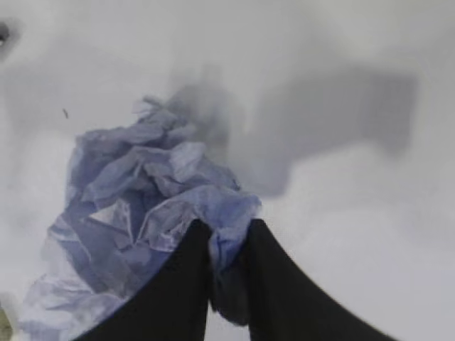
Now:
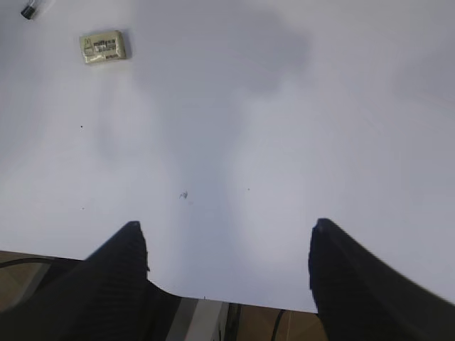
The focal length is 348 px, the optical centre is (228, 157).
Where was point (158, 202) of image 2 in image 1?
out of view
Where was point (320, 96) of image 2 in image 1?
out of view
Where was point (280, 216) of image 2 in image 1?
out of view
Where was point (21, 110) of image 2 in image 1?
out of view
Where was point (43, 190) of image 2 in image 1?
out of view
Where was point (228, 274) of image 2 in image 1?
out of view
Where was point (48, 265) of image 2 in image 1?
out of view
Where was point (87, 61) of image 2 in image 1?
out of view
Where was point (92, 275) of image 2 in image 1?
on the gripper
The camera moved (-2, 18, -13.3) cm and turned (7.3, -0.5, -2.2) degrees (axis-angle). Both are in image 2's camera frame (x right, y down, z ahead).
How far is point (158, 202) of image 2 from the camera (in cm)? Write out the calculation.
In image 1: out of view, so can't triangulate
Depth by eye ≈ 31.3 cm
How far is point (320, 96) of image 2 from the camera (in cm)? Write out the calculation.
In image 1: out of view, so can't triangulate
Depth by eye ≈ 28.4 cm
